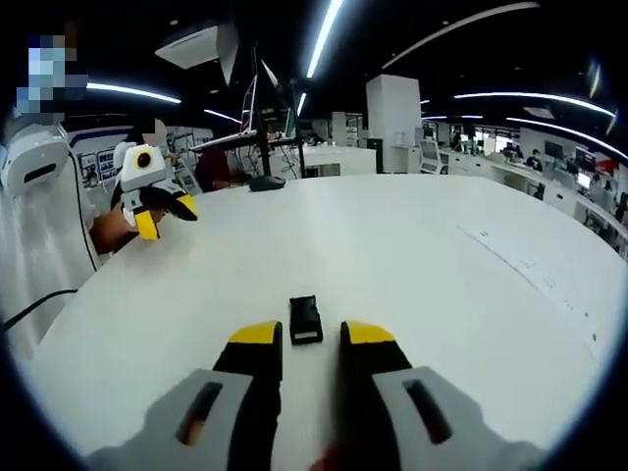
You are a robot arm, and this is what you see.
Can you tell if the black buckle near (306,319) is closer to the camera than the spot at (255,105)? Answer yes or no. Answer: yes
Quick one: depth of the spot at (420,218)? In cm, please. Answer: roughly 29.1 cm
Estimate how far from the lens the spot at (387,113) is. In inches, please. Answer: roughly 151.2 in
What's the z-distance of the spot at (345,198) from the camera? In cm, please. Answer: roughly 40.5 cm
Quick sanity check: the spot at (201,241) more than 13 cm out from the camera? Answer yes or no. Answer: yes
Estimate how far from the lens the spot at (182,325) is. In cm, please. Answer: roughly 13.3 cm
